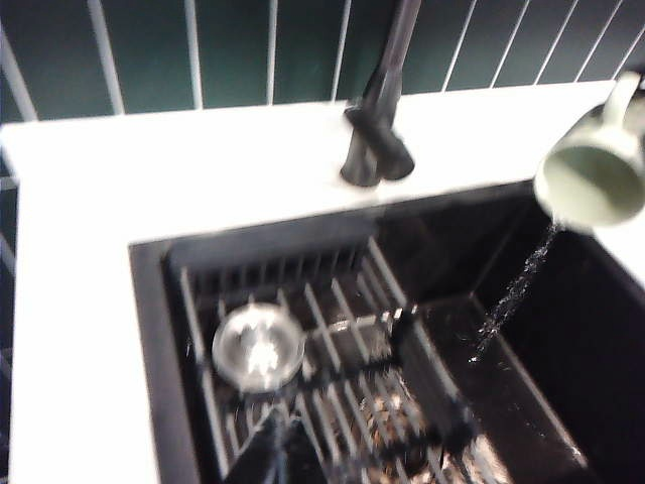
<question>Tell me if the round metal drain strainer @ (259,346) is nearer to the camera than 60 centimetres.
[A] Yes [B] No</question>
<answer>[A]</answer>
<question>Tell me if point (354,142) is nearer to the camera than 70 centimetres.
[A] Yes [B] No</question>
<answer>[A]</answer>
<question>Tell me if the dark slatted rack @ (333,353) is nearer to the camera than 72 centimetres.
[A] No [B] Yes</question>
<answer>[B]</answer>
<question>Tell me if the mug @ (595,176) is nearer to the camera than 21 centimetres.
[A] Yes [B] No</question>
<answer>[B]</answer>
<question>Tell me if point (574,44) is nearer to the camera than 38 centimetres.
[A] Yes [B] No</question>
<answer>[B]</answer>
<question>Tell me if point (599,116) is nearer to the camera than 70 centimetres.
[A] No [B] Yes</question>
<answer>[B]</answer>
